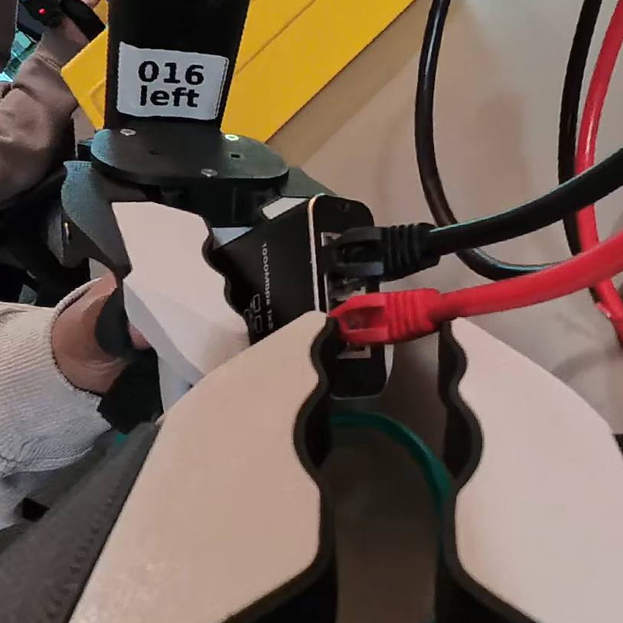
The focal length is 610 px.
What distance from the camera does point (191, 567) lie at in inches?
2.87

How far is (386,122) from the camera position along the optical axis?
386mm

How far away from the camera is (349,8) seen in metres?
0.47

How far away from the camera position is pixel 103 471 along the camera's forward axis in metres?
0.09

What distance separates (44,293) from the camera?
46.02 inches

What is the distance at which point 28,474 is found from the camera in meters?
0.34

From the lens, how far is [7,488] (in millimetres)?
340

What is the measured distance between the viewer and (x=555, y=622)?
0.203 ft
